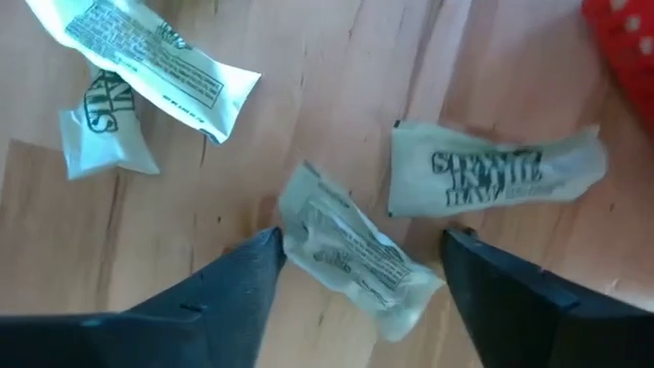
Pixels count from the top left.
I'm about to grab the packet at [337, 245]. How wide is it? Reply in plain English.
2.5 cm, roughly.

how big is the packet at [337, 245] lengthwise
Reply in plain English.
close to 5.8 cm

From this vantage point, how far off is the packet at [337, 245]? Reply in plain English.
10.3 cm, roughly.

